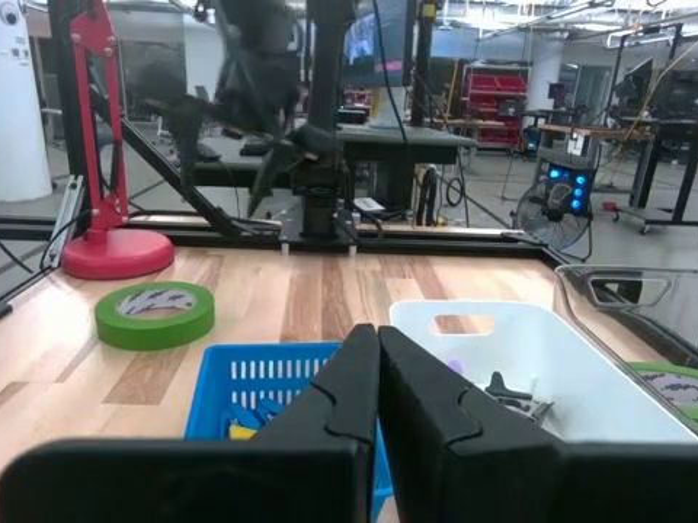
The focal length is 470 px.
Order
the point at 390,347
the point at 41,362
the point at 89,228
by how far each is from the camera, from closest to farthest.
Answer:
the point at 390,347, the point at 41,362, the point at 89,228

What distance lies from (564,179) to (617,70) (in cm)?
108.4

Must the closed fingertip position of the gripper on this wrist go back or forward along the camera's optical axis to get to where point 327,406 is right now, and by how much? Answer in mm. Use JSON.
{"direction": "back", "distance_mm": 43}

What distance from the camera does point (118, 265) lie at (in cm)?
59.6

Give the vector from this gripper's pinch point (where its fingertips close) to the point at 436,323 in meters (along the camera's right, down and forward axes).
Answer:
(0.082, 0.044, 0.377)

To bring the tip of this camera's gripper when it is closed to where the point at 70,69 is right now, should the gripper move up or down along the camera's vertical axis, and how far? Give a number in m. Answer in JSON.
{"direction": "up", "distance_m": 0.265}

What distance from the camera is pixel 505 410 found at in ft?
0.216

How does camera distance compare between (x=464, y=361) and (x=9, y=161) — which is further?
(x=9, y=161)

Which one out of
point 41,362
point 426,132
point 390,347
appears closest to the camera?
point 390,347

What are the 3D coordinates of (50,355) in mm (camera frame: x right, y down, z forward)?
(-278, 87, 427)

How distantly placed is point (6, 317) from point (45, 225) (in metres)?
0.280

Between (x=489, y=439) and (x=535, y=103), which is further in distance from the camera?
(x=535, y=103)

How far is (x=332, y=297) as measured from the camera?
59.1 centimetres

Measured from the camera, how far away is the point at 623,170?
442.1cm

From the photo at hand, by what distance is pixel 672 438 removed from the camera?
0.870 ft

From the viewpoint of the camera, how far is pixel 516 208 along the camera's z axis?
351.0 centimetres

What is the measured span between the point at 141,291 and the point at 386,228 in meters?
0.450

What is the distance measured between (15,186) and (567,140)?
4129 mm

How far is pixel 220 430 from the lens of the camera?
12.95 inches

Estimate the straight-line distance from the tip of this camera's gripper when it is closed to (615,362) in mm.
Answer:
289

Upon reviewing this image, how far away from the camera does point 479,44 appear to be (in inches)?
159.39

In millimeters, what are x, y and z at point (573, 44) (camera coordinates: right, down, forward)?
(1874, -1815, 3985)

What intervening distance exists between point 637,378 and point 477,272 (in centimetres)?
40.0

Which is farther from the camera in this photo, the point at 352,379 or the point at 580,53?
the point at 580,53

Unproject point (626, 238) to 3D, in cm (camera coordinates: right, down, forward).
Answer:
(207.9, -16.9, 359.4)

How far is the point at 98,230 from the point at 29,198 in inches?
136.88

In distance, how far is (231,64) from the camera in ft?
1.390
